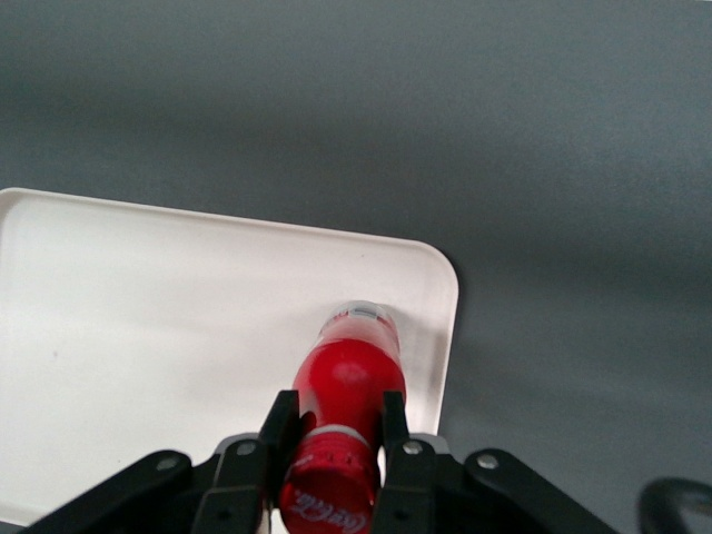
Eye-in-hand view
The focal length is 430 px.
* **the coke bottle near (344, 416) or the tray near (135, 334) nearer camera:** The coke bottle.
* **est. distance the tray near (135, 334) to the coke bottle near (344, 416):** 0.263 metres.
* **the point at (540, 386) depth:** 0.305 metres.
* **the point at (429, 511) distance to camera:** 0.078 metres.
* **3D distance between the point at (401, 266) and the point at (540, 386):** 0.131 metres.
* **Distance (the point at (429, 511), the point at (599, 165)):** 0.291 metres.
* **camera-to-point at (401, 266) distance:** 0.313 metres.
